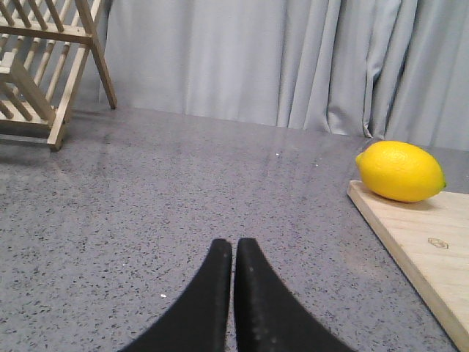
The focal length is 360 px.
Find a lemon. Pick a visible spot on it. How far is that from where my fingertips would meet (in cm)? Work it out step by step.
Where the fingertips would meet: pixel (233, 263), depth ≈ 11.6 cm
Lemon: pixel (398, 170), depth ≈ 37.5 cm
Forward = object depth - fingertip depth = 37.5 - 11.6 = 25.9 cm
Right of the fingertips ≈ 16.9 cm
Down from the fingertips ≈ -2.3 cm
Distance = √(forward² + right² + down²) = √(25.9² + 16.9² + (-2.3)²) = 31.0 cm
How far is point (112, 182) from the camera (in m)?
0.40
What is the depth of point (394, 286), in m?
0.28
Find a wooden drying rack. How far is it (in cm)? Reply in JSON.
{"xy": [30, 98], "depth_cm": 40.1}
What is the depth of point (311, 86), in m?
0.74
